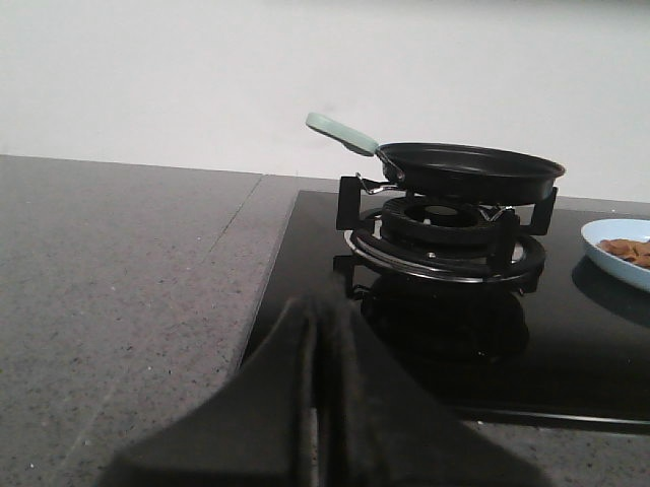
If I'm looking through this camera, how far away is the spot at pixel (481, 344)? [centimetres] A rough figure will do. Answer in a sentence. The spot at pixel (481, 344) sits about 32 centimetres away.
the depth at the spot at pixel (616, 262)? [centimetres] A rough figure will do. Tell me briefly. Close to 41 centimetres.
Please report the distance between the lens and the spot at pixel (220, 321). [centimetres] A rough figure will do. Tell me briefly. About 33 centimetres from the camera.
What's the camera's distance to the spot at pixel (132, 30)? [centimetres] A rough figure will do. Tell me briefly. 69 centimetres from the camera.
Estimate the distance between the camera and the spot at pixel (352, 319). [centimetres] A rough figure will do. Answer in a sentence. The spot at pixel (352, 319) sits about 11 centimetres away.
